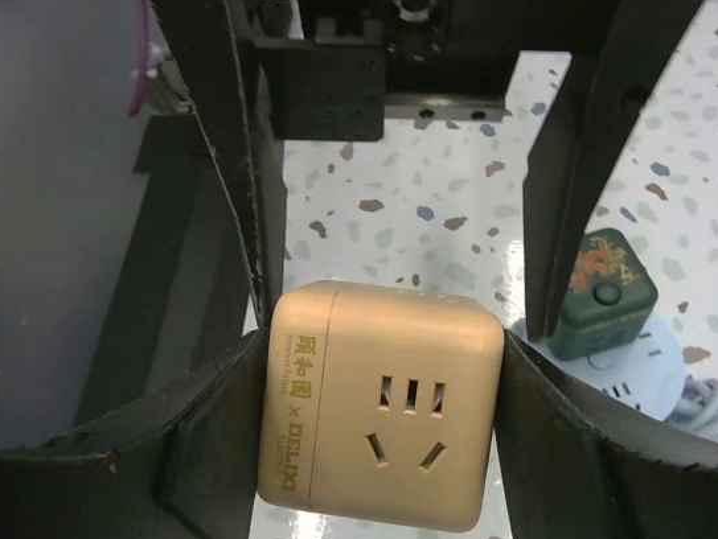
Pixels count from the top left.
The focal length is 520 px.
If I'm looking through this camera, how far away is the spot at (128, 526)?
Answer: approximately 67 mm
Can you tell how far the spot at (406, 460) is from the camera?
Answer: approximately 122 mm
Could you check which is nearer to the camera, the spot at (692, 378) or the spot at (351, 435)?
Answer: the spot at (351, 435)
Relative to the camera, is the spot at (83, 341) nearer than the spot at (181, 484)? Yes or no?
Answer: no
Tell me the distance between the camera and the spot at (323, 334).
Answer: approximately 124 mm
